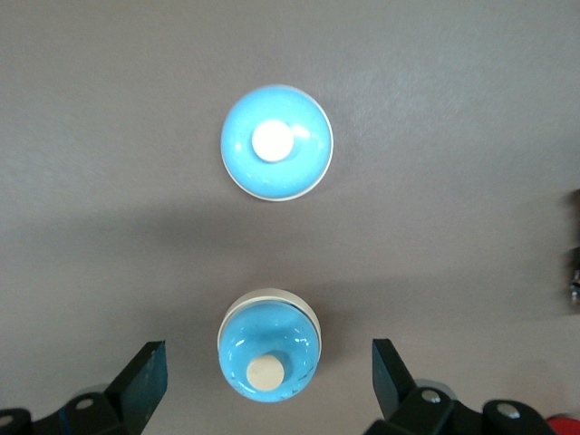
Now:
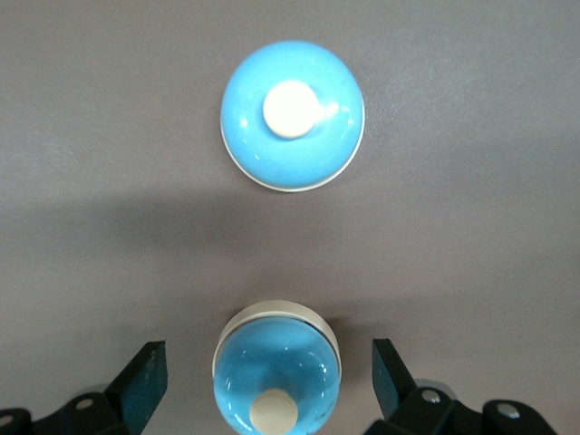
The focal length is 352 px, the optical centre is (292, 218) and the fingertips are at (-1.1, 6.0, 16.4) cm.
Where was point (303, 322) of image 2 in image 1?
[289, 304]
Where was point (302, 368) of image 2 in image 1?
[288, 341]
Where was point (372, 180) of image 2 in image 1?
[342, 190]
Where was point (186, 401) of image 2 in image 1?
[196, 373]
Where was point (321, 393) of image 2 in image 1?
[304, 361]
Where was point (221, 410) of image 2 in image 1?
[225, 374]
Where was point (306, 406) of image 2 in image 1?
[291, 369]
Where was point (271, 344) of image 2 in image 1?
[263, 322]
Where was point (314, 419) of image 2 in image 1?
[297, 379]
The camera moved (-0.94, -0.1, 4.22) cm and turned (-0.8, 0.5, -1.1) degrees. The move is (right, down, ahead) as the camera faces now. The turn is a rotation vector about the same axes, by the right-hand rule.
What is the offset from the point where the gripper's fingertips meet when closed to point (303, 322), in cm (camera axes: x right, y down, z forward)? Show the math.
In image 1: (289, 304)
Lens distortion: small
Corrected for the turn = (289, 304) rotated by (0.8, -0.5, 1.1) degrees = (284, 299)
Disparity in y = 299 - 322 = -23 px
Pixels from centre = 299 - 218 = 81 px
Depth = (focal length * move down - pixels from centre * move ahead) / disparity = (352 * (-0.1) - 81 * 4.22) / (-23) = (-35.2 - 341.82) / (-23) = -377.02 / (-23) = 16.4 cm
Right of the camera = (x - centre x) * depth / focal length = (303 - 292) * 16.4 / 352 = 0.5 cm
Down from the camera = (y - centre y) * depth / focal length = (322 - 218) * 16.4 / 352 = 4.8 cm
Offset = (right, down, depth) - fingertips = (0.5, 4.8, 16.4) - (-1.1, 6.0, 16.4) = (1.6, -1.2, 0.0) cm
Between the fingers? maybe
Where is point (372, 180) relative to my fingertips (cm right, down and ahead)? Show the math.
In image 1: (342, 190)
Lens distortion: small
Corrected for the turn = (342, 190) rotated by (0.8, -0.5, 1.1) degrees = (340, 186)
Disparity in x = 340 - 372 = -32 px
Pixels from centre = 340 - 292 = 48 px
Depth = (focal length * move right - pixels from centre * move ahead) / disparity = (352 * (-0.94) - 48 * 4.22) / (-32) = (-330.88 - 202.56) / (-32) = -533.44 / (-32) = 16.7 cm
Right of the camera = (x - centre x) * depth / focal length = (372 - 292) * 16.7 / 352 = 3.8 cm
Down from the camera = (y - centre y) * depth / focal length = (180 - 218) * 16.7 / 352 = -1.8 cm
Offset = (right, down, depth) - fingertips = (3.8, -1.8, 16.7) - (-1.1, 6.0, 16.4) = (4.9, -7.8, 0.3) cm
Between the fingers? no
